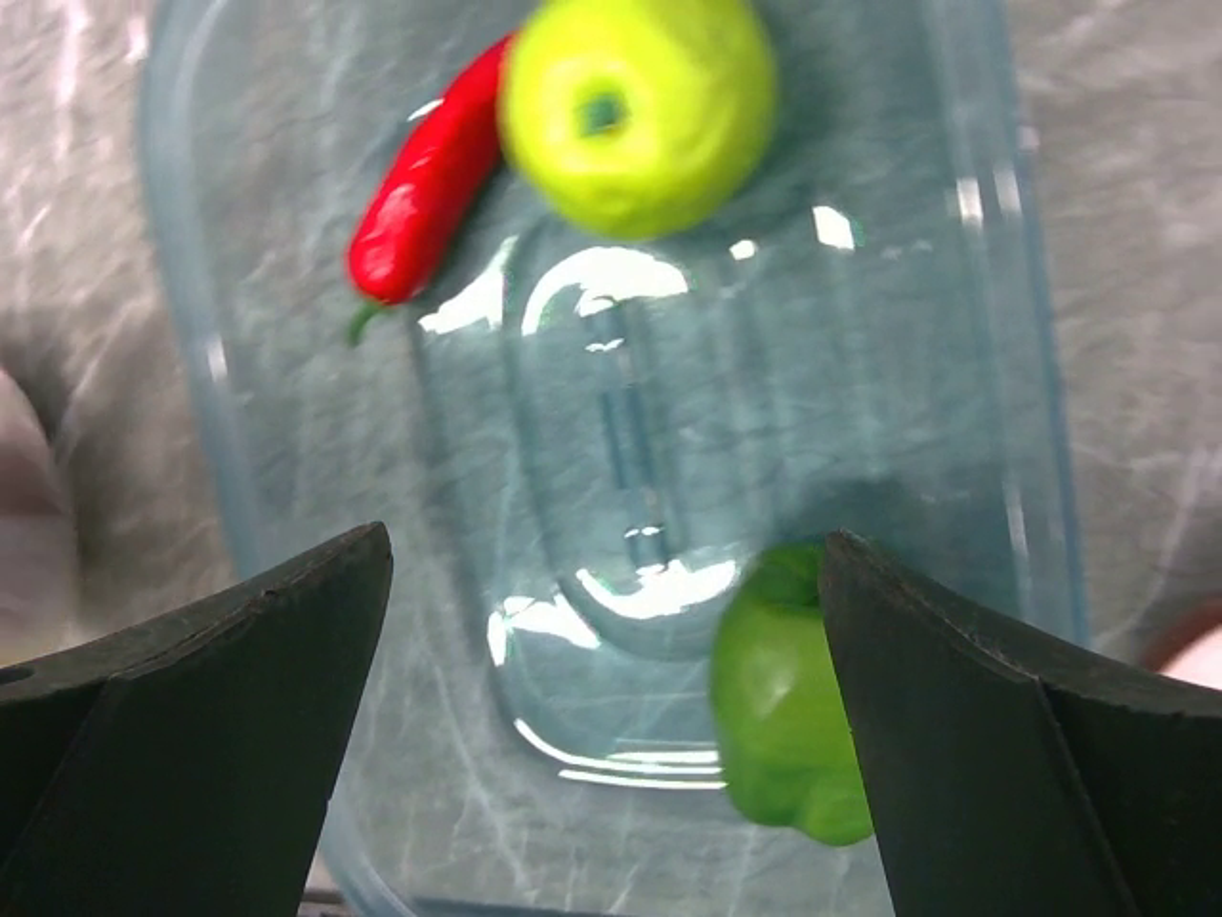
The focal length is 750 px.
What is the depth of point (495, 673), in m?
0.326
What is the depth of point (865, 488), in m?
0.261
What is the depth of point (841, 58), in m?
0.240
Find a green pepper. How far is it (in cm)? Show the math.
Location: (791, 772)
Opposite edges: (754, 567), (803, 830)
Apparent size = sqrt((803 - 754)**2 + (830 - 567)**2) = 268 px
Actual size ~ 8.3 cm
Depth = focal length * actual size / apparent size = 750 * 8.3 / 268 = 23.2 cm
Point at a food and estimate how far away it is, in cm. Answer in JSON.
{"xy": [638, 104], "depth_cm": 19.1}
